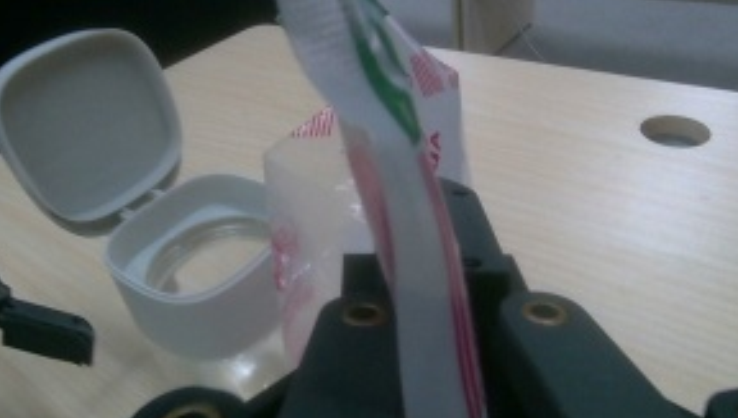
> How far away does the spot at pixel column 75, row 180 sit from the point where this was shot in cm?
The spot at pixel column 75, row 180 is at a depth of 23.4 centimetres.
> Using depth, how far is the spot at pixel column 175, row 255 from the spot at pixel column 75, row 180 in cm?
From the spot at pixel column 175, row 255 to the spot at pixel column 75, row 180 it is 5.3 centimetres.
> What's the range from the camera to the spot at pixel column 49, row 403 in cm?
The spot at pixel column 49, row 403 appears at a camera distance of 30.3 centimetres.
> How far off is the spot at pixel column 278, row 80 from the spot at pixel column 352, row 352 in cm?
The straight-line distance between the spot at pixel column 352, row 352 and the spot at pixel column 278, row 80 is 55.8 centimetres.
